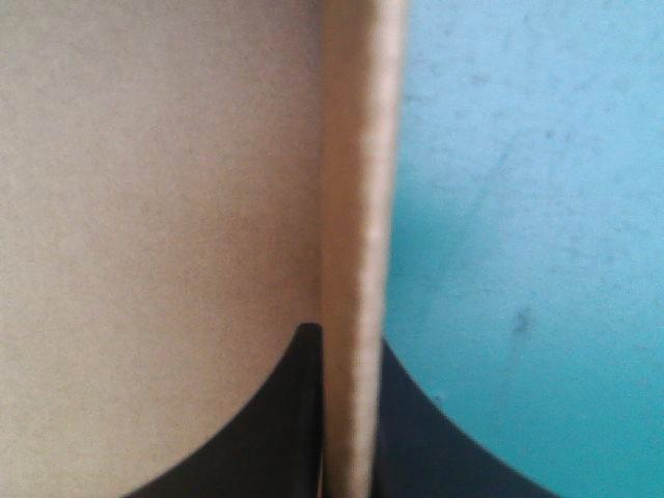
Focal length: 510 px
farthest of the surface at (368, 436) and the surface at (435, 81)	The surface at (435, 81).
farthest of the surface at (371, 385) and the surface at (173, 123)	The surface at (173, 123).
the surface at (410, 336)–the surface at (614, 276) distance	2.6 inches.
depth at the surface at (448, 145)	6.0 inches.
